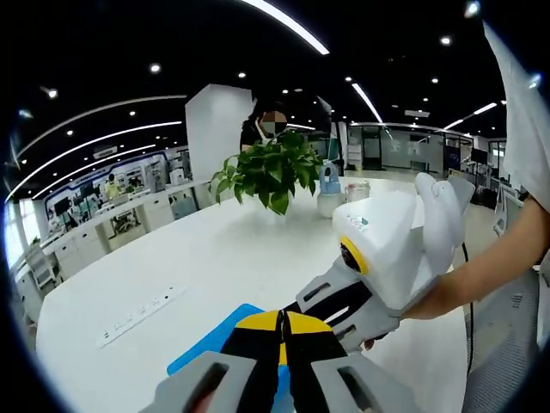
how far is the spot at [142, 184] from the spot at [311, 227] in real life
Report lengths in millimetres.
5464 mm
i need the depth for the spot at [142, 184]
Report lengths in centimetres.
399.0 cm
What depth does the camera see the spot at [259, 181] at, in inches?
22.1 in
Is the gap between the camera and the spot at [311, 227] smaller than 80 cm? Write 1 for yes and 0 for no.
1
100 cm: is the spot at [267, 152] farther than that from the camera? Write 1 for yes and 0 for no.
0
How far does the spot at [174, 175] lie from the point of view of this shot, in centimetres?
282.1 cm
